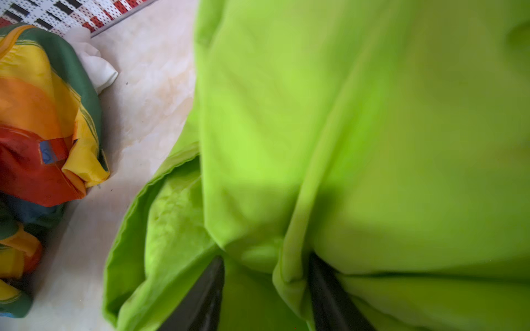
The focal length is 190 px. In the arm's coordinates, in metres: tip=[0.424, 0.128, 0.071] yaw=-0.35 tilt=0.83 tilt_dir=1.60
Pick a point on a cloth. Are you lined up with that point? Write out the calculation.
Cloth: at (52, 157)
Spot straight below the gripper: (265, 267)
Offset right in the image ≈ -0.264 m
Offset up in the image ≈ 0.086 m
Image right, in the arm's axes = (cos(yaw), sin(yaw)) = (cos(-0.35), sin(-0.35)) = (0.939, -0.343)
Image up, in the arm's axes = (-sin(yaw), cos(yaw)) = (0.343, 0.939)
Move = offset right × image right + offset up × image up = -0.264 × (0.939, -0.343) + 0.086 × (0.343, 0.939) = (-0.218, 0.171) m
Goal = tip + move = (0.424, 0.128) + (-0.218, 0.171) = (0.206, 0.299) m
Distance to move = √((-0.218)² + 0.171²) = 0.277 m
Lined up (within 0.02 m)? 0.277 ≥ 0.02, so no
